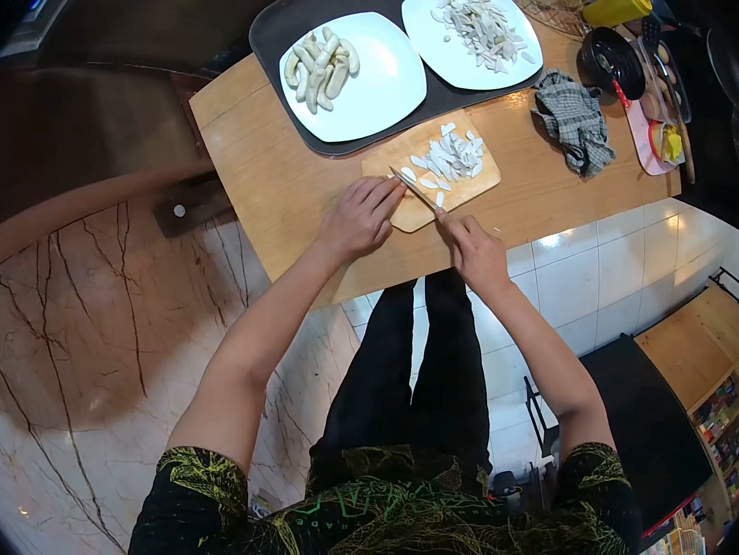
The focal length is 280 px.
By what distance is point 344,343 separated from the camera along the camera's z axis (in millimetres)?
1184

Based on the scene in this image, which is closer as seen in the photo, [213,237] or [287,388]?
[213,237]

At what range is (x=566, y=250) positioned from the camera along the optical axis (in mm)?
1052

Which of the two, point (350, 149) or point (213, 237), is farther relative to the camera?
point (213, 237)

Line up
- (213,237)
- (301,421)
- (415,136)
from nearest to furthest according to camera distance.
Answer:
(415,136) < (213,237) < (301,421)

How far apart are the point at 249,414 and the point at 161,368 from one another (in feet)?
0.93

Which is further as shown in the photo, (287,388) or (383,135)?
(287,388)

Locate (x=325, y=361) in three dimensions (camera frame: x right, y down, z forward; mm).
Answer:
(-157, 303, 985)

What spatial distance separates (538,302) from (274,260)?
3.886 ft

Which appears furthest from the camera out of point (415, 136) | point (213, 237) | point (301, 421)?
point (301, 421)

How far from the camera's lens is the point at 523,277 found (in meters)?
1.18

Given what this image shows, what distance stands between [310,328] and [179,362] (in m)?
0.57

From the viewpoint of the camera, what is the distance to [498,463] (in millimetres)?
1687

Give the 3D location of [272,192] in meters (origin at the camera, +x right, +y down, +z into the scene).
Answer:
(-0.179, -0.159, 0.489)

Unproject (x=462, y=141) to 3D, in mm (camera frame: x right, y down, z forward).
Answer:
(146, -213, 392)

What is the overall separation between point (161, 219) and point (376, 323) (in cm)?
60.3

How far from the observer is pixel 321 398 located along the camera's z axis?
0.86m

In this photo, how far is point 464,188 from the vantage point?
1.436 ft

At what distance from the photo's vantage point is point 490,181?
0.43m

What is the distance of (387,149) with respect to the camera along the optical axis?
0.43 meters

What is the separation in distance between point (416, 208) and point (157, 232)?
0.51m

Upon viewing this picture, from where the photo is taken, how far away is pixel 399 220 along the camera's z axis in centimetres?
47.5

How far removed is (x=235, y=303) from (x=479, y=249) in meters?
0.56
